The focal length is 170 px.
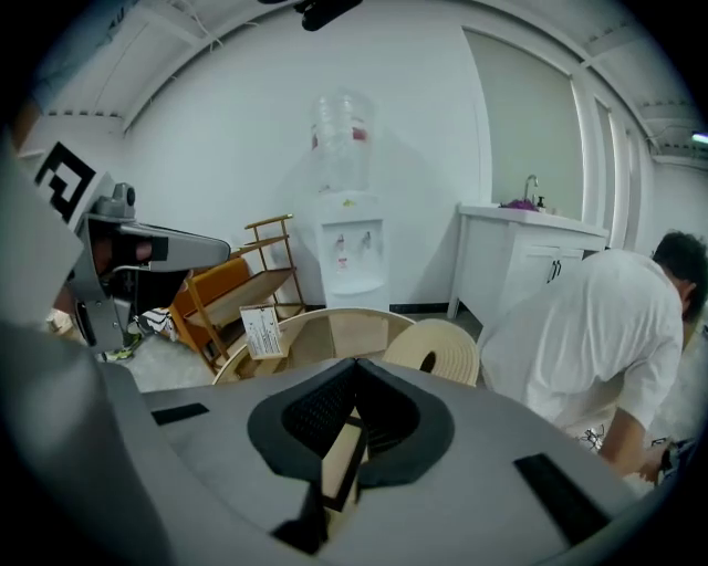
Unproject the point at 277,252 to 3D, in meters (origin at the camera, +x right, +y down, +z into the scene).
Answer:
(-0.585, -0.186, 1.177)

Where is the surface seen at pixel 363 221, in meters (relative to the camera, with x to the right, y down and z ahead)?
(0.033, -0.223, 0.645)

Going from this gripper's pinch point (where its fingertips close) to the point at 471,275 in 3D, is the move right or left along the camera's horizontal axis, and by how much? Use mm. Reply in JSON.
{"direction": "right", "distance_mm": 705}

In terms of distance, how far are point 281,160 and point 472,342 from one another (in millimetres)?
1308

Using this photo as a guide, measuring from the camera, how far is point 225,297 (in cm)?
76.2

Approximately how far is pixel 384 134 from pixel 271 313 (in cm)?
108.1

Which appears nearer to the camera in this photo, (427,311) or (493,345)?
(493,345)

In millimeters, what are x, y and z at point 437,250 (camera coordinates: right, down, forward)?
(543, -178, 1027)

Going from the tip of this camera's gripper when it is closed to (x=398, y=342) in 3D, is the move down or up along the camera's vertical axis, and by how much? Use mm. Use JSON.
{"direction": "down", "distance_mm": 74}

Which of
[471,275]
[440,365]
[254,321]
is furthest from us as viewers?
[471,275]

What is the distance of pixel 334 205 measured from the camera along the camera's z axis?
600 millimetres

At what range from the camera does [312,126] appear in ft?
1.839

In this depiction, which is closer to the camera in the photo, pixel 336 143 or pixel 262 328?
pixel 262 328

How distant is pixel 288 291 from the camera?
4.134 feet

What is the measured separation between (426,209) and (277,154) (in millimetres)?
1033

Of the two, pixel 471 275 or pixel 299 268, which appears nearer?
pixel 471 275

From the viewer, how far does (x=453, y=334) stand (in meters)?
0.293

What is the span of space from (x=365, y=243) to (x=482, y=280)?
26.23 inches

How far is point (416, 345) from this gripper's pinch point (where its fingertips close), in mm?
238

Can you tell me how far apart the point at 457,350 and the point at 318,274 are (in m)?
1.063

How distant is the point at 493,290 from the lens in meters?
0.670

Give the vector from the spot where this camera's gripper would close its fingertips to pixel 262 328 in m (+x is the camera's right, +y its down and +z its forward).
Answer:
(-0.226, 0.078, 0.274)

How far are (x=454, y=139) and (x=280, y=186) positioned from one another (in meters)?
1.142

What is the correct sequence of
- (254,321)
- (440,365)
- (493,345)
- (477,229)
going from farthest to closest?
1. (477,229)
2. (493,345)
3. (254,321)
4. (440,365)

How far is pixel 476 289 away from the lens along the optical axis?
0.838 meters

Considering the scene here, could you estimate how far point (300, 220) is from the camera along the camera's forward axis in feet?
3.498

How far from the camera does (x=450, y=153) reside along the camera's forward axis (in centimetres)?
78.0
